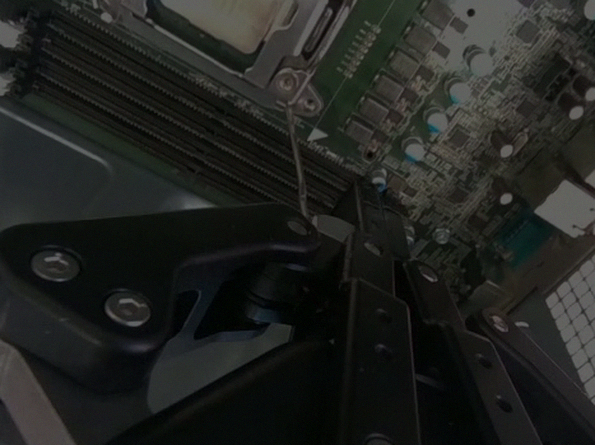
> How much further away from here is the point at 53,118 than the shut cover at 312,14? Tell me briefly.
About 3.7 cm.
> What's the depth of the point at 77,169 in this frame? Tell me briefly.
21.5 cm or so.
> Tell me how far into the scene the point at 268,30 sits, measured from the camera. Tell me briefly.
Approximately 18.3 cm.
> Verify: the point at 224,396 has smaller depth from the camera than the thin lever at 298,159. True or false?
True.
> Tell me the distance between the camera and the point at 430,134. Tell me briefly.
Roughly 20.3 cm.
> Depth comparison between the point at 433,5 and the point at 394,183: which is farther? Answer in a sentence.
The point at 394,183 is farther.
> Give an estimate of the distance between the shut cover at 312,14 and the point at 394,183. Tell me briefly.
Roughly 7.6 cm.
